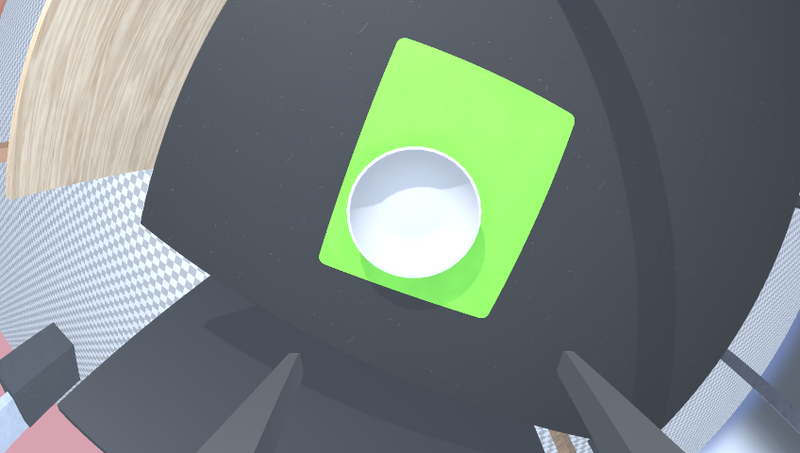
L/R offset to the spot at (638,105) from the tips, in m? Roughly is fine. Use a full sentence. The side offset from the fingertips to the spot at (638,105) works out to 0.30 meters to the right.
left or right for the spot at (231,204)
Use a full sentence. With respect to the fingers, the spot at (231,204) is located on the left.
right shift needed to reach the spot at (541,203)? yep
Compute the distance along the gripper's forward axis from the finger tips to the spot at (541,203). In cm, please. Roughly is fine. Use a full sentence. Moving straight along its axis, the tool tip reaches the level of the spot at (541,203) after 28 centimeters.
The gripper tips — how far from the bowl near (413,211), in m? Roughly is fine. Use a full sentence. The distance from the fingertips to the bowl near (413,211) is 0.28 meters.
